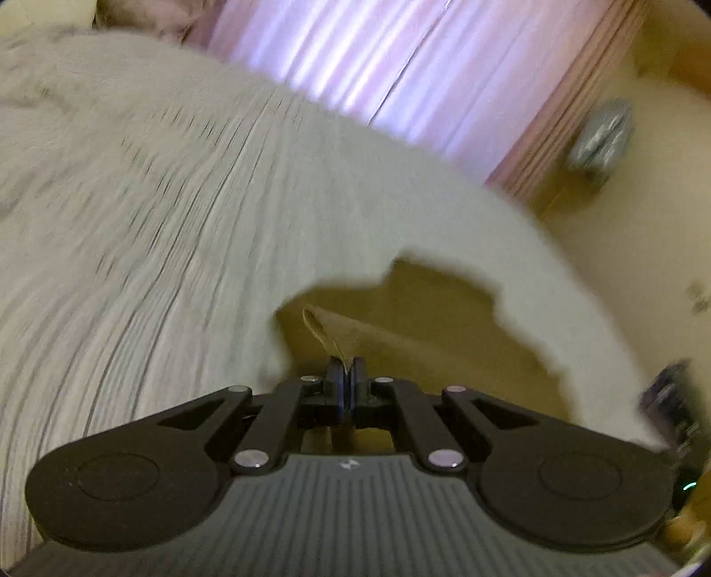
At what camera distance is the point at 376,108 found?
1.51 meters

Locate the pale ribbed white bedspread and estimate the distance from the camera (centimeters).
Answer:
[177, 222], 25.5 centimeters

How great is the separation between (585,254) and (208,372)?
2.35m

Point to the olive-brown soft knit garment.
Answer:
(399, 351)

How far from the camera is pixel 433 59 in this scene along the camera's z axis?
1.35m

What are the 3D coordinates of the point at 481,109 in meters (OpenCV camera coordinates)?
(0.718, -0.958, 1.544)

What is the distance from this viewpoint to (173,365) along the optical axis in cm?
16.1

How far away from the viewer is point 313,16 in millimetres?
1148

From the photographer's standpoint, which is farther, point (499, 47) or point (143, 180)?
point (499, 47)

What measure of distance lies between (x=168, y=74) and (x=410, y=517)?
2.502 feet

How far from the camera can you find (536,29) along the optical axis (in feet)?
3.96

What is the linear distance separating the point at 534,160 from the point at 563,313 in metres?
1.49

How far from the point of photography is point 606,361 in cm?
60.8

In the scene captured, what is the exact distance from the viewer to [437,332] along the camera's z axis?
1.055 feet

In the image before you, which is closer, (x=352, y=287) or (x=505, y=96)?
(x=352, y=287)

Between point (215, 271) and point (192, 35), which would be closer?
point (215, 271)

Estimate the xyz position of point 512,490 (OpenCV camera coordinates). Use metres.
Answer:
(0.030, 0.039, 0.048)

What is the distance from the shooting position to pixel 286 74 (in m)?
1.33

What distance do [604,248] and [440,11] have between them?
5.689 feet
